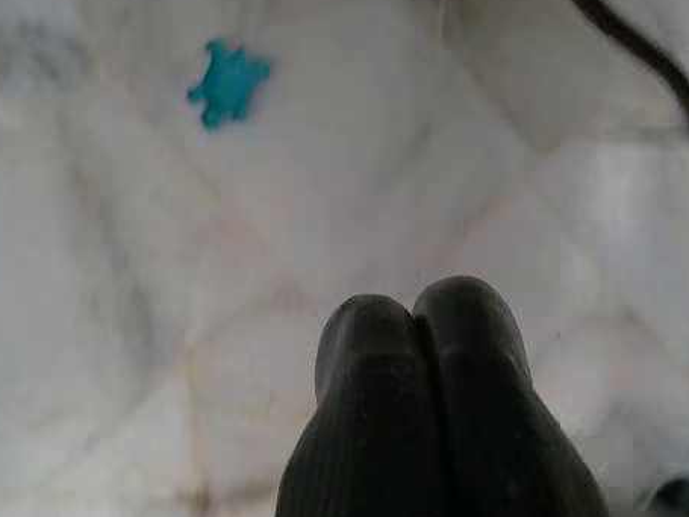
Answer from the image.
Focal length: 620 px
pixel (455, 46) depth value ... 67.5 centimetres
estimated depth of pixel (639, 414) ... 61.9 centimetres
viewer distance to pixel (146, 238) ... 65.9 centimetres
